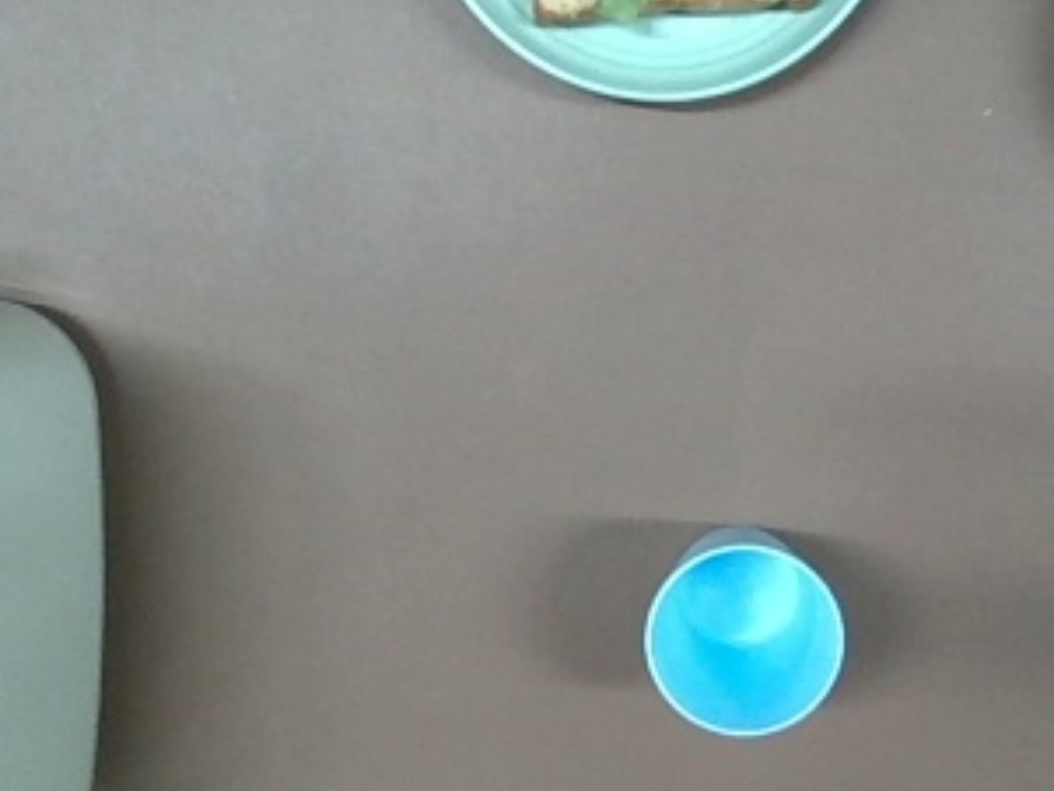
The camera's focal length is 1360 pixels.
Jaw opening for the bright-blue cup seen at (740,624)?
8.3 cm or so.
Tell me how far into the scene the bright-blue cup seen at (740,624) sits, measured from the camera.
The depth is 59.4 cm.
